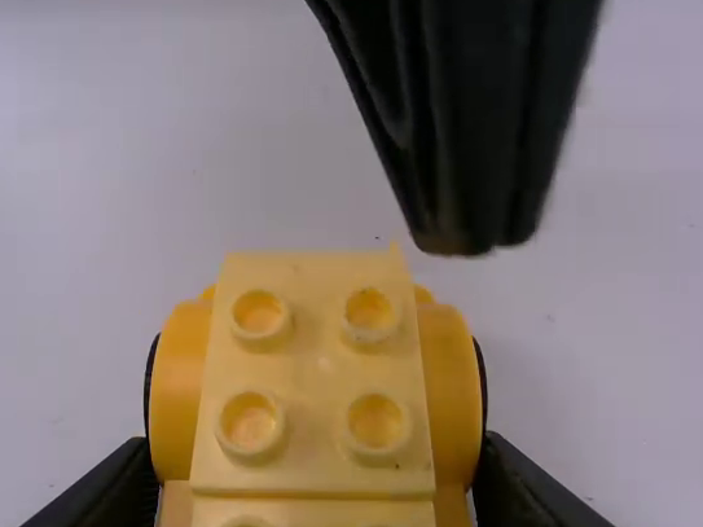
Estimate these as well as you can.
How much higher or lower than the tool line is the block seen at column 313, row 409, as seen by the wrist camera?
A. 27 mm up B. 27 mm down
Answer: A
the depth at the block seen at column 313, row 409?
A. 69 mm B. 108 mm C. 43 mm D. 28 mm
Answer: A
